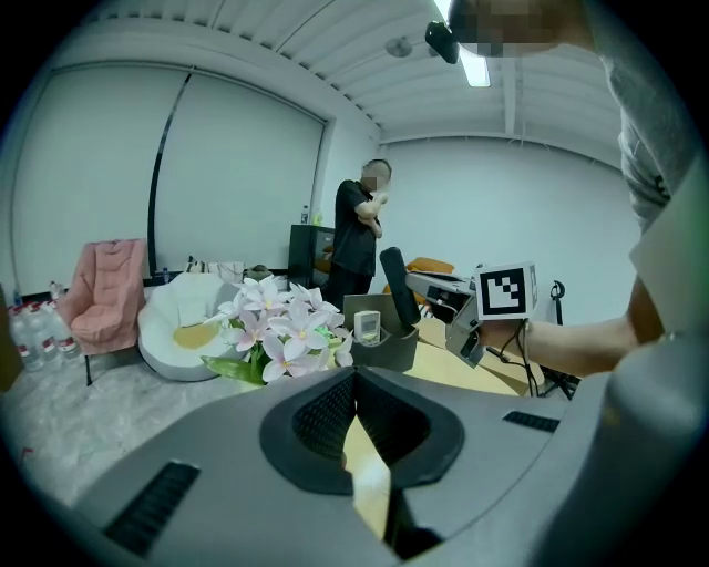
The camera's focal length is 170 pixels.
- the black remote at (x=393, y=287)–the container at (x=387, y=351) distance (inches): 4.9
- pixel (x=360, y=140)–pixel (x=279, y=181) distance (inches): 56.2
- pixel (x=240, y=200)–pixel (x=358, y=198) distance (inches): 51.7
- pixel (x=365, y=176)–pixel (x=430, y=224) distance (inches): 58.4
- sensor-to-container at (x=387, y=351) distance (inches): 12.2
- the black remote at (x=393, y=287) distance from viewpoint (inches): 12.3
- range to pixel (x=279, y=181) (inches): 65.3
